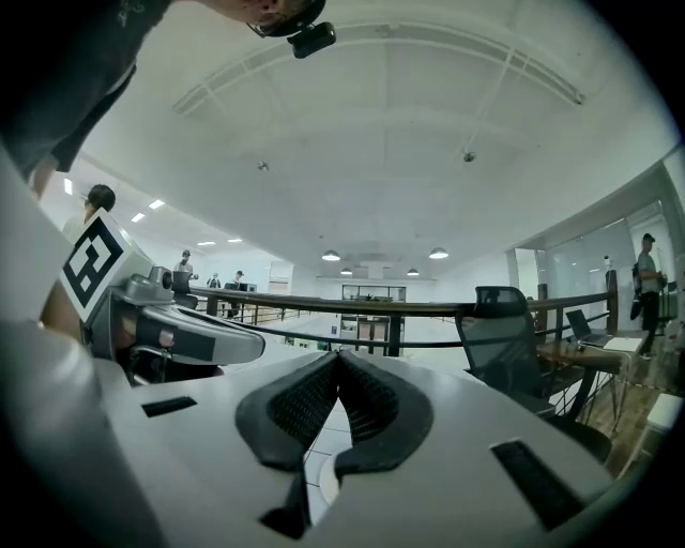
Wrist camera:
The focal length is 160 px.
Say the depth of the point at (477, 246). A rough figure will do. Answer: 3.47 meters.
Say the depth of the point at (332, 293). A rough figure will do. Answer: 6.62 meters.
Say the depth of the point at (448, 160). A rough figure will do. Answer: 2.30 meters.
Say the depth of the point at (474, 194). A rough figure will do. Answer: 2.90 meters.
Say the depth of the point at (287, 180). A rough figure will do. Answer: 3.14 meters.
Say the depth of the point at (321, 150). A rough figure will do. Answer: 2.46 meters.
